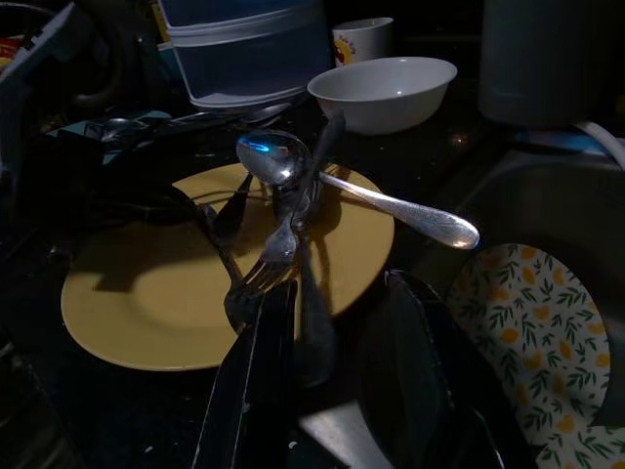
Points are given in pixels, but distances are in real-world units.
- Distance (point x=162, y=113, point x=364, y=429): 515 mm
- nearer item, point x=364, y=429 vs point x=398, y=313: point x=398, y=313
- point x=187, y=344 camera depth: 198 mm
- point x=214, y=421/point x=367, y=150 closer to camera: point x=214, y=421
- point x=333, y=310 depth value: 173 mm
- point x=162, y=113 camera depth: 555 mm
